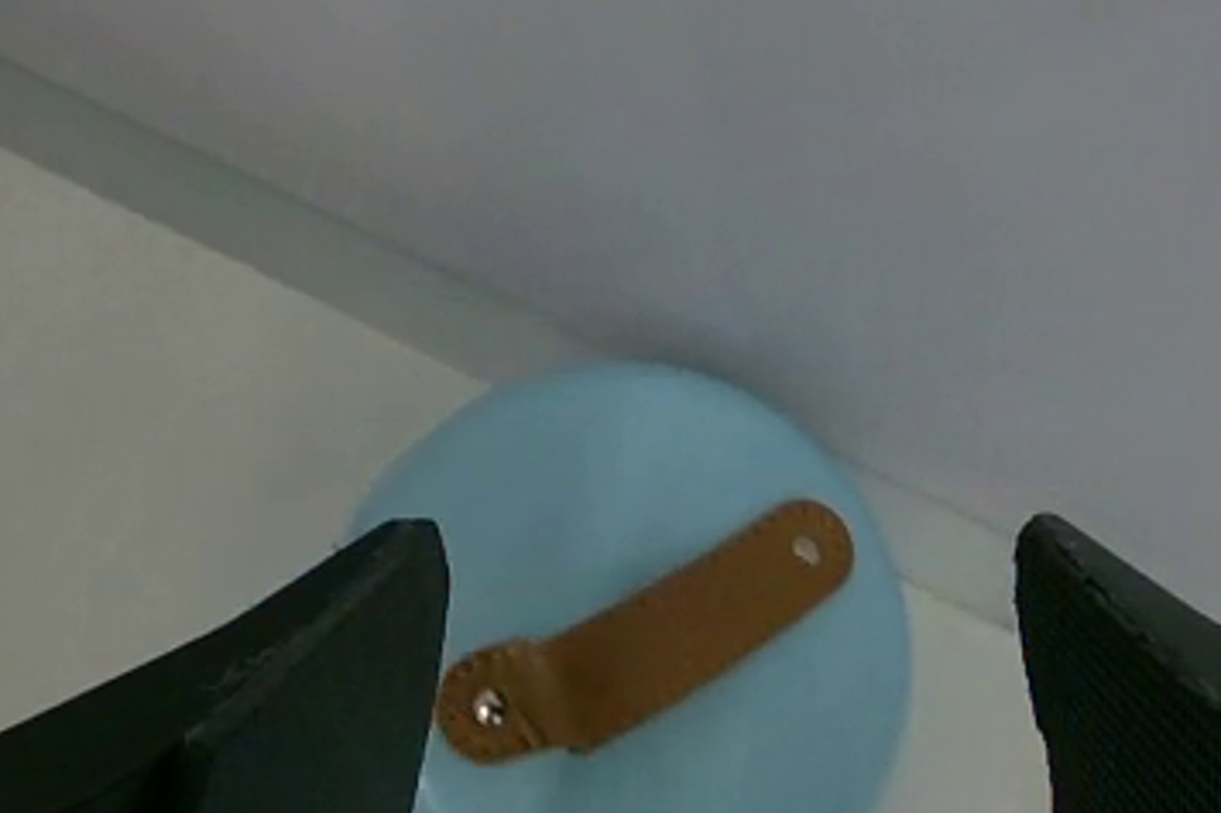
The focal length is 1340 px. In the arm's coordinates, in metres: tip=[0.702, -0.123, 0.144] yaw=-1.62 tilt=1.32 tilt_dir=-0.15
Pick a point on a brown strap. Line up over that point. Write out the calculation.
Brown strap: pixel (574, 687)
Where the gripper would land: (556, 690)
Error right in the image: about 0.003 m
Error up in the image: about 0.001 m
Image right, in the arm's axes = (cos(yaw), sin(yaw)) = (cos(-1.62), sin(-1.62)) = (-0.049, -0.999)
Image up, in the arm's axes = (-sin(yaw), cos(yaw)) = (0.999, -0.049)
Move = error right * image right + error up * image up = 0.003 * (-0.049, -0.999) + 0.001 * (0.999, -0.049) = (0.001, -0.003) m
New position = tip + move = (0.702, -0.123) + (0.001, -0.003) = (0.703, -0.126) m
Distance to move = sqrt(0.001^2 + (-0.003)^2) = 0.003 m
Already lined up (within 0.02 m)? 0.003 < 0.02, so yes
